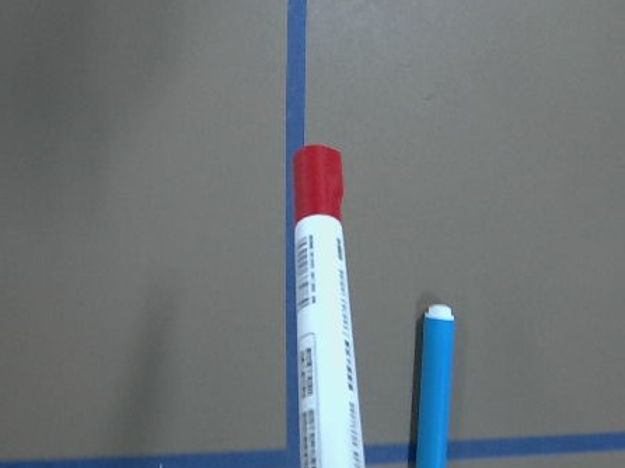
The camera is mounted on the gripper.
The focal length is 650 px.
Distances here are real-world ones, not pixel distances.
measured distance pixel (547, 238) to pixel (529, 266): 0.8 inches
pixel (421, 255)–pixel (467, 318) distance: 1.7 inches
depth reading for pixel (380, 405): 13.6 inches
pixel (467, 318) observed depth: 14.1 inches
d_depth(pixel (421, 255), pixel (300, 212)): 6.2 inches
